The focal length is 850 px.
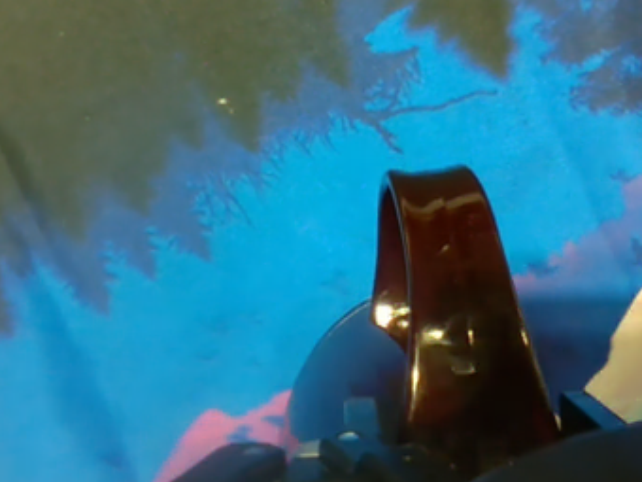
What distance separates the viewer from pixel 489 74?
35.4 cm

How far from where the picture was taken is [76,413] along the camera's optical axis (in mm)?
361

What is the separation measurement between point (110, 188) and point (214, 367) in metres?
0.09

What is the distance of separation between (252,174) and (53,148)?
0.08m

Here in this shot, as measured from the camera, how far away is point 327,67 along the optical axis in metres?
0.35

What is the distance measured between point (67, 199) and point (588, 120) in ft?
0.72

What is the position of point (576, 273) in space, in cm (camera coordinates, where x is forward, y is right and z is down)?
(35.8, 10.7, 1.3)

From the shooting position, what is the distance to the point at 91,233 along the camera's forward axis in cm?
35.8

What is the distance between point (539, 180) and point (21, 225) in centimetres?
21.6

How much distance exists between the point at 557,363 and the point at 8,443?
0.23 meters

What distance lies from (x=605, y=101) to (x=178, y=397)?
0.22 metres

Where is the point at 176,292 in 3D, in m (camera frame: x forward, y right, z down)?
(0.360, -0.061, 0.021)

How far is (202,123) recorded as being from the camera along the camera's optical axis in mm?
356

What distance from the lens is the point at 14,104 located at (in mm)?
353

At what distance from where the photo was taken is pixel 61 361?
359mm

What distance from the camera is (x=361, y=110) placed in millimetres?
355

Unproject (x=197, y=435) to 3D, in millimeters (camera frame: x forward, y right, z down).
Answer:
(362, -52, 82)

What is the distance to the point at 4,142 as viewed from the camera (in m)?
0.35
